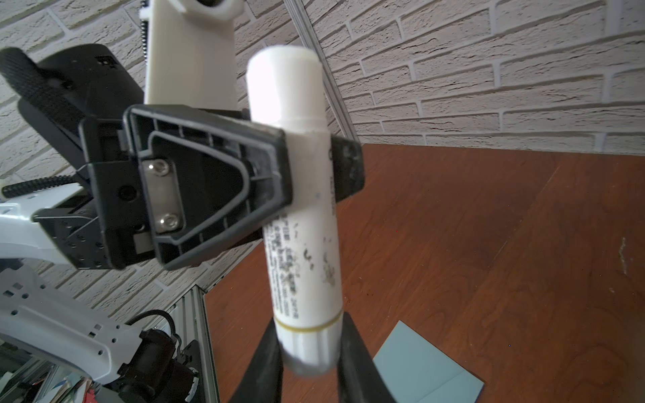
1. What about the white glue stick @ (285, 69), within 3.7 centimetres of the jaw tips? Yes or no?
no
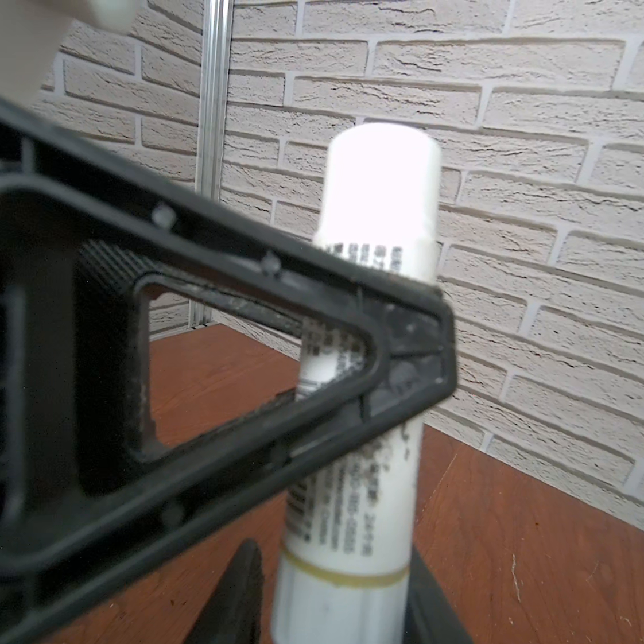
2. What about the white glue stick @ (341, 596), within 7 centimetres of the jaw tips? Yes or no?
yes
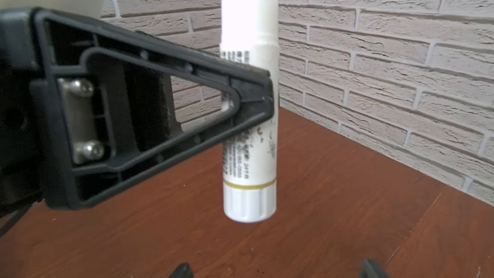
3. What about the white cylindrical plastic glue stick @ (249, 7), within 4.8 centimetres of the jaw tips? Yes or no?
no
